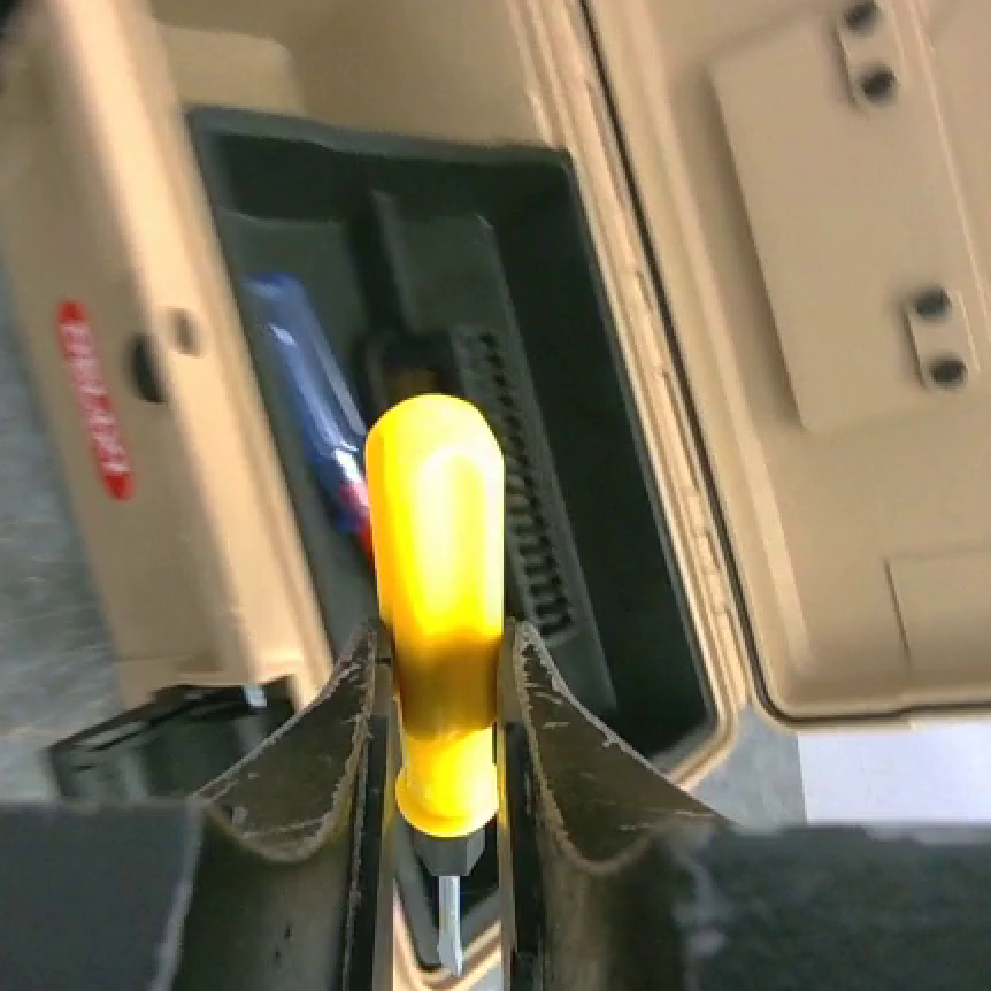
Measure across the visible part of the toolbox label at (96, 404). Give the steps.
True span: about 7.7 cm
Edge pixels: (65, 301), (124, 497)
Span in the image = sqrt((124 - 65)^2 + (497 - 301)^2) = 205 px
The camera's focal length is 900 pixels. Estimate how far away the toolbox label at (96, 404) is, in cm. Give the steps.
Depth = focal length * true span / span in the image = 900 * 7.7 / 205 = 33.8 cm
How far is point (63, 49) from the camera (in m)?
0.248
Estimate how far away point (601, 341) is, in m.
0.413
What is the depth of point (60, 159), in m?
0.302
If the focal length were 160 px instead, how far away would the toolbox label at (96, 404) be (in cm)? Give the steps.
Depth = focal length * true span / span in the image = 160 * 7.7 / 205 = 6.0 cm
